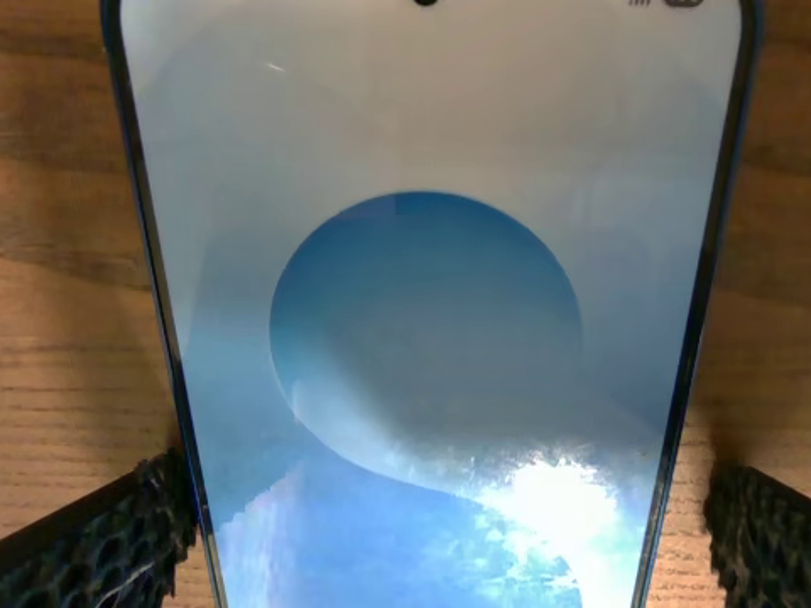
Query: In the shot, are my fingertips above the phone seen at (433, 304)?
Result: no
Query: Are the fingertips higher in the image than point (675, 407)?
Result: no
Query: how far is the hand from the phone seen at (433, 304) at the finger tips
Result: about 4.0 cm
